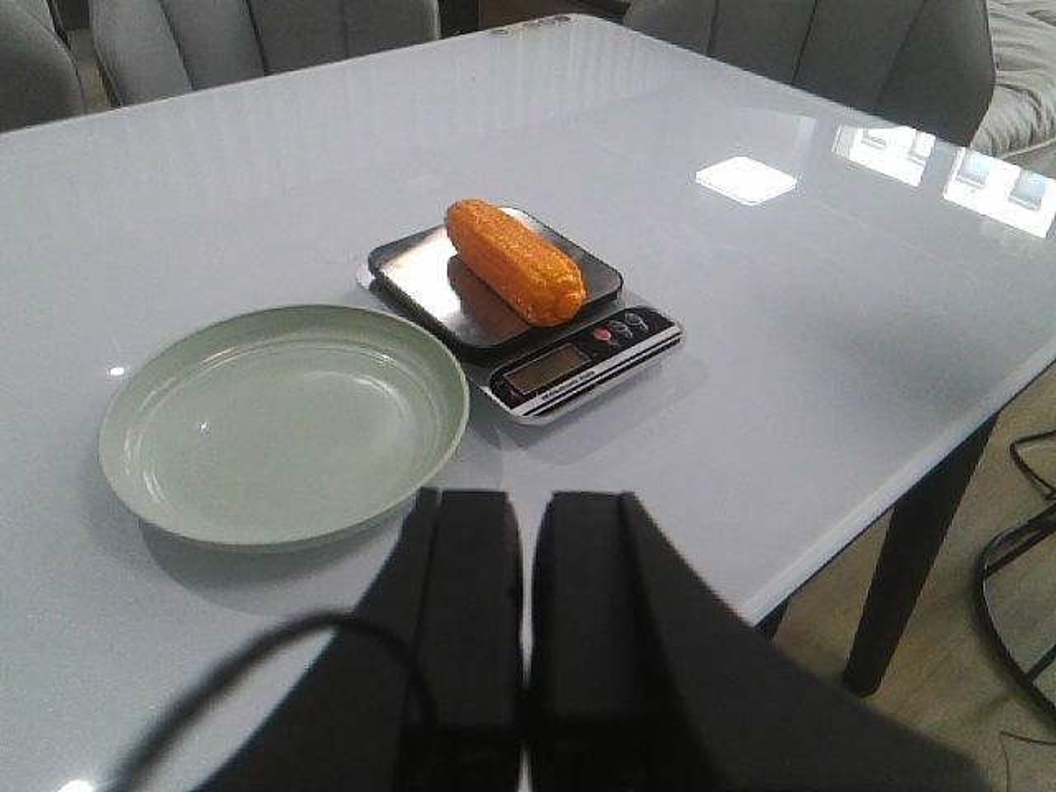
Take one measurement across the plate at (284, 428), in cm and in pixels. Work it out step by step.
Real size ~ 19.1 cm
Opposite edges: (105, 473), (463, 383)
Apparent size = sqrt((463 - 105)**2 + (473 - 383)**2) = 369 px
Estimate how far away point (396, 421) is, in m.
0.48
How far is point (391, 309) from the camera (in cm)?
54.7
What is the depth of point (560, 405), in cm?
47.0
